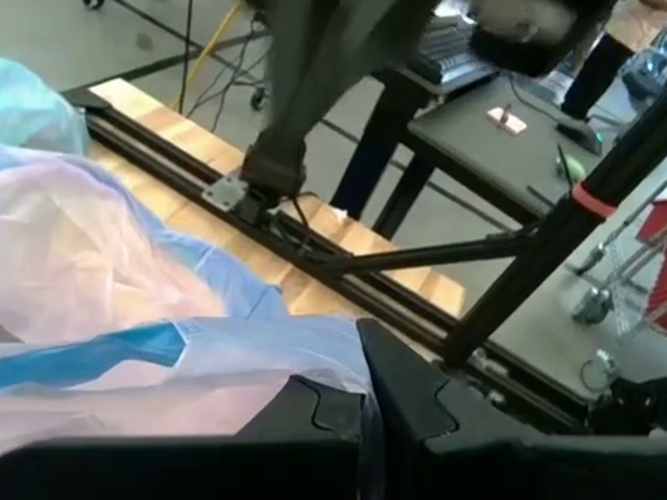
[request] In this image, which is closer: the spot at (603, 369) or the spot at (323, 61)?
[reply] the spot at (323, 61)
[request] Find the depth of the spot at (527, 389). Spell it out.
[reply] seventy-three centimetres
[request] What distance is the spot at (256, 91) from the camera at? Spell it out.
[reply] two hundred seventy centimetres
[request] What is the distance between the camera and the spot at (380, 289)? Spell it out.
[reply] seventy-seven centimetres
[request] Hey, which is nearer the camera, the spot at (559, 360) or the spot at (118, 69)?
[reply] the spot at (559, 360)
